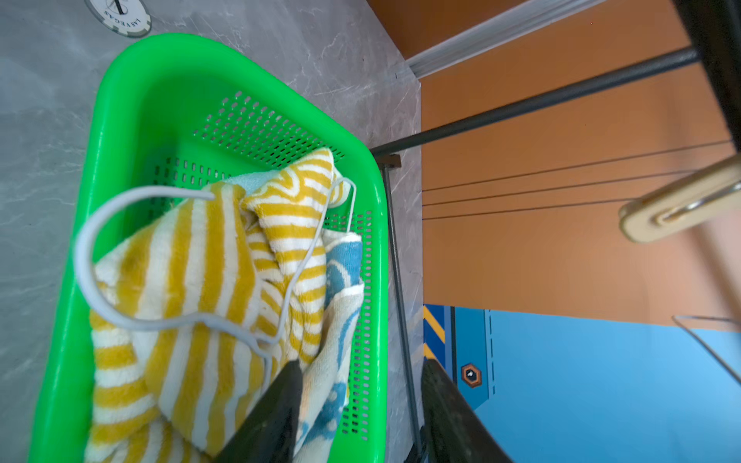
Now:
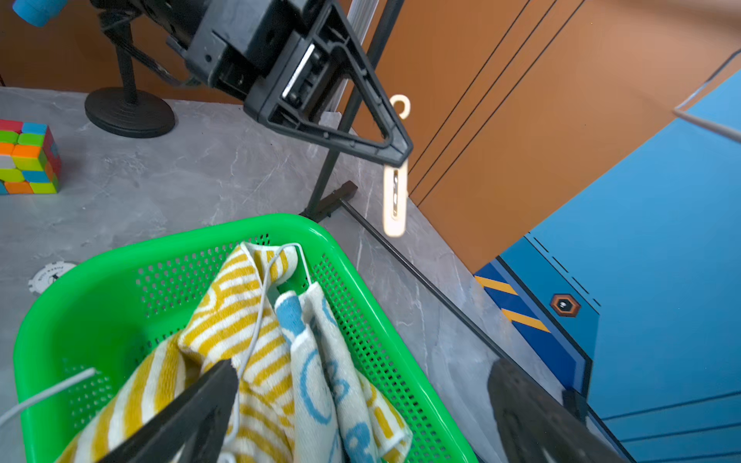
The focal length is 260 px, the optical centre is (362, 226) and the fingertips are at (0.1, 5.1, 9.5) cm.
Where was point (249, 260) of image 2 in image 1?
[331, 173]
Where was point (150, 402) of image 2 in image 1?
[232, 261]
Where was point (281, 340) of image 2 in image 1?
[324, 270]
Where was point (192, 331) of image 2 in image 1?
[269, 204]
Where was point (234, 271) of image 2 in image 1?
[320, 174]
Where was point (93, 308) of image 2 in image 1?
[175, 92]
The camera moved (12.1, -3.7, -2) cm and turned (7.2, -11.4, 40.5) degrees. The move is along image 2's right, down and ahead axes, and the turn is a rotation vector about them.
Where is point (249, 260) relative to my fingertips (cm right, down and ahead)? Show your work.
Match in image 1: (331, 173)
Lens distortion: small
With the camera's turn undone = (331, 173) rotated by (-7.2, 11.4, -40.5) degrees = (364, 219)
Shift in x = 364 - 249 = 115 px
Pixels from centre = 364 - 362 = 2 px
Depth = (focal length * move right - pixels from centre * move ahead) / shift = (260 * 12.1 - 2 * (-2)) / 115 = (3146 - (-4)) / 115 = 3150 / 115 = 27.4 cm
Right of the camera ~ -11.9 cm
Down from the camera ~ 3.4 cm
Offset = (right, down, depth) - fingertips = (-11.9, 3.4, 27.4) - (0.1, 5.1, 9.5) = (-12.0, -1.7, 17.9) cm
Would closing now pinch that exact spot? no
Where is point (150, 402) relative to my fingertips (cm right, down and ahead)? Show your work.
Match in image 1: (232, 261)
Lens distortion: small
With the camera's turn undone = (232, 261) rotated by (-7.2, 11.4, -40.5) degrees = (346, 348)
Shift in x = 346 - 150 = 196 px
Pixels from centre = 346 - 362 = -16 px
Depth = (focal length * move right - pixels from centre * move ahead) / shift = (260 * 12.1 - (-16) * (-2)) / 196 = (3146 - 32) / 196 = 3114 / 196 = 15.9 cm
Right of the camera ~ -13.0 cm
Down from the camera ~ 10.1 cm
Offset = (right, down, depth) - fingertips = (-13.0, 10.1, 15.9) - (0.1, 5.1, 9.5) = (-13.1, 5.0, 6.4) cm
Would closing now pinch that exact spot? no
